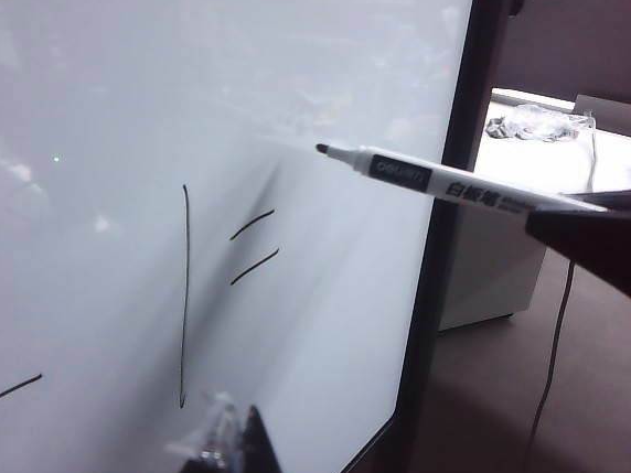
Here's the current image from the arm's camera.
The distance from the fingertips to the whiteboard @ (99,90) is 13.1 centimeters.
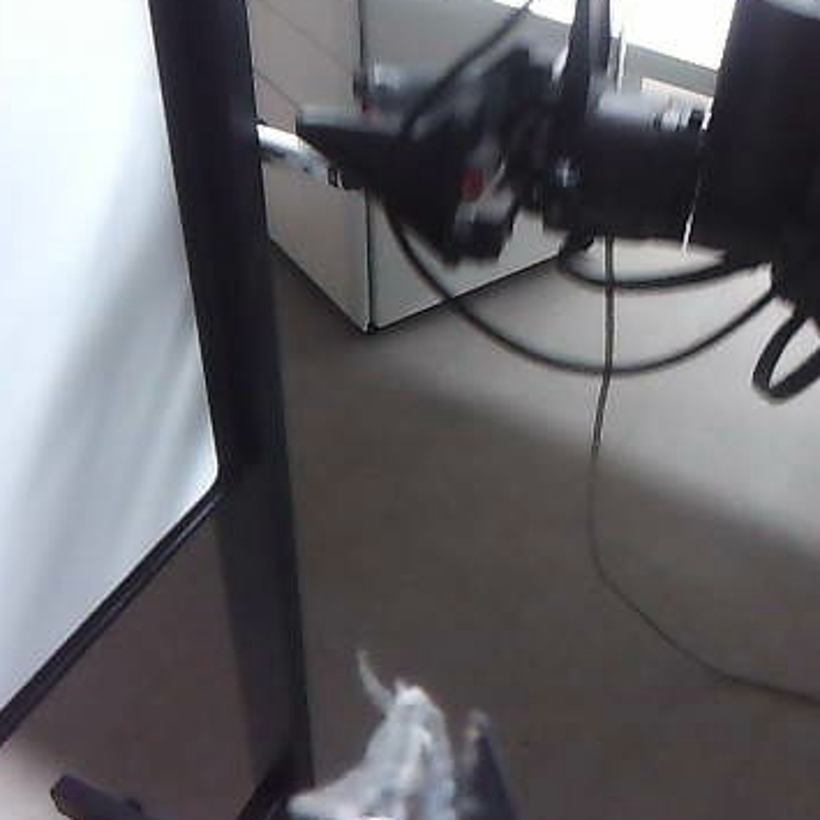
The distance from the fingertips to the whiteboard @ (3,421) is 34.5 centimeters.
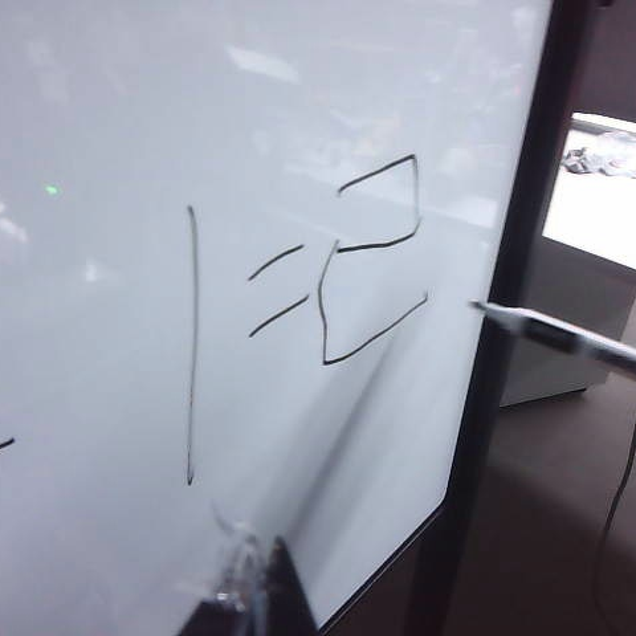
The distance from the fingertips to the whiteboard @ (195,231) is 14.4 centimeters.
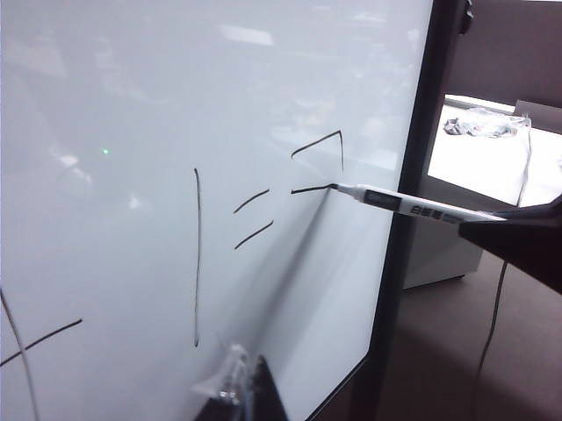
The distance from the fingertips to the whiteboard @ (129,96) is 13.5 centimeters.
